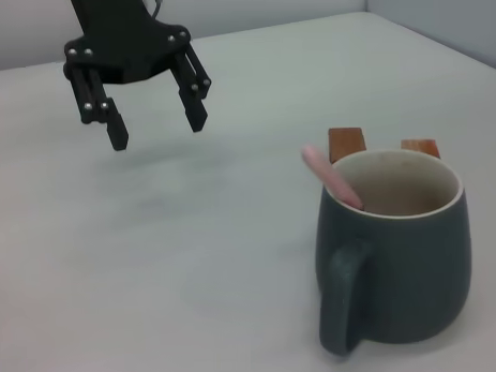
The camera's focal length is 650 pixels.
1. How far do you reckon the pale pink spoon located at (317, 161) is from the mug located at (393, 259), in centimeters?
roughly 6.6 centimeters
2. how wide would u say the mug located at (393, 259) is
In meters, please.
roughly 0.089 meters
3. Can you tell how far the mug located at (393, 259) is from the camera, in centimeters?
roughly 34.7 centimeters
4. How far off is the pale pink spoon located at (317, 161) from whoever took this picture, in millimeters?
roughly 348 millimeters
